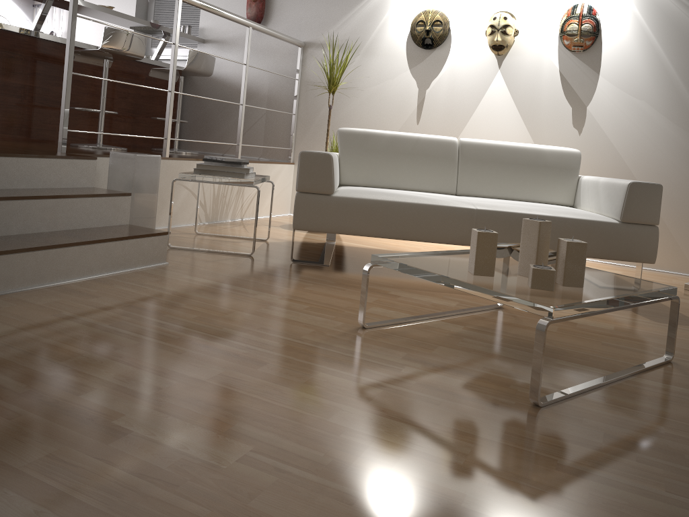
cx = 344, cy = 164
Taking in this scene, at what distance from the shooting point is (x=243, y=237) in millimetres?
3618

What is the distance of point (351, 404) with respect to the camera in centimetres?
139

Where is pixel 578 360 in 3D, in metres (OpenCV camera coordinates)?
(0.75, 0.62, 1.87)

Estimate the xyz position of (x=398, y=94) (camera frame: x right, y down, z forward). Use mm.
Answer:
(430, -553, 4682)

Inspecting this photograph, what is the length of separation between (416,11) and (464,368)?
3.44 meters

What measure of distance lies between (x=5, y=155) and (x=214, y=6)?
1.90m

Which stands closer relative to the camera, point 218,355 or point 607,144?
point 218,355

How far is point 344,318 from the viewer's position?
2107mm

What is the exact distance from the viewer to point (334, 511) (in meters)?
0.97

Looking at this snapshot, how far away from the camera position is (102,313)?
1907 mm

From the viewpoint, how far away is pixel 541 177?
3.46 metres

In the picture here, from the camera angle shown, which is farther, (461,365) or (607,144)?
(607,144)

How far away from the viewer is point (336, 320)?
207 cm

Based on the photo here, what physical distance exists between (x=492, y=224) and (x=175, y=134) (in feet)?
10.2

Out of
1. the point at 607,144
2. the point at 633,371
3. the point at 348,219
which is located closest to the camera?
the point at 633,371

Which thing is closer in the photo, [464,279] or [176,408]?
[176,408]

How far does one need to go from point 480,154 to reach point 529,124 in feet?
3.05

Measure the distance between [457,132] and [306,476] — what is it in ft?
11.8

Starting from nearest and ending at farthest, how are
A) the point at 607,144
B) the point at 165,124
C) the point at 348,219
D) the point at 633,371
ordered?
the point at 633,371 → the point at 348,219 → the point at 165,124 → the point at 607,144

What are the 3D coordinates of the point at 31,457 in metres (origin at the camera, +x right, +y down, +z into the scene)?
(-0.56, 0.52, 1.05)

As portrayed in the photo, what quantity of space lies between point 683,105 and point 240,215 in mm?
3143

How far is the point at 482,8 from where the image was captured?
440 cm

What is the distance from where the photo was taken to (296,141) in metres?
5.09
